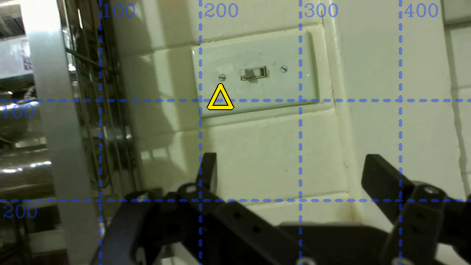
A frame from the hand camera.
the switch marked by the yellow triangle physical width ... 74 millimetres.
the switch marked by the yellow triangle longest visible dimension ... 119 millimetres.
